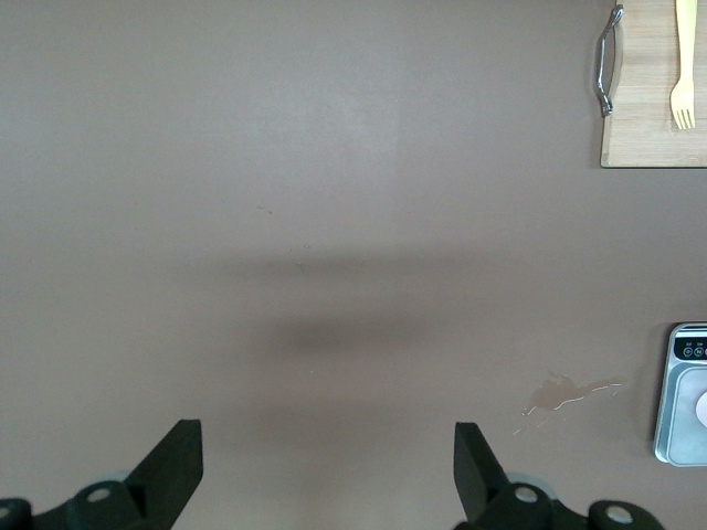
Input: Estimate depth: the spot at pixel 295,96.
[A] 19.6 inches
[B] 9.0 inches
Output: [A]
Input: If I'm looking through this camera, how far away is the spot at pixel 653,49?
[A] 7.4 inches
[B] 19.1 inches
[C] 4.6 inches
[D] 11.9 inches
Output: [B]
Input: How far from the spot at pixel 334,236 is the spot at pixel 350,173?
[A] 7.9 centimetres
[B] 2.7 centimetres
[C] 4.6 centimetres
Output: [A]
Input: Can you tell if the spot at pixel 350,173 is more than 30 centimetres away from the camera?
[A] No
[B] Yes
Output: [B]
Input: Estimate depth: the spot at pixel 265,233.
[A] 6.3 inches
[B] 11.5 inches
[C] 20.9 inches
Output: [C]
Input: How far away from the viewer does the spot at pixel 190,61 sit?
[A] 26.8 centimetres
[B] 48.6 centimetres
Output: [B]
